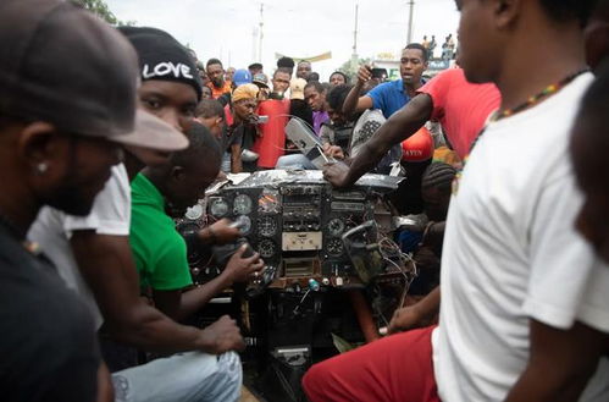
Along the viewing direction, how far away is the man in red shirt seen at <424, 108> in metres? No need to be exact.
About 2.4 m from the camera.
